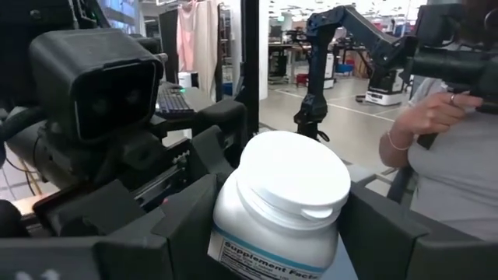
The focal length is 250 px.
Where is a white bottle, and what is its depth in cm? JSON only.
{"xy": [282, 197], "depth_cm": 7.9}
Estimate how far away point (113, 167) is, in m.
0.136
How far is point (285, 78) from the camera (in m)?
4.355
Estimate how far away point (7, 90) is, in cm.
14.8
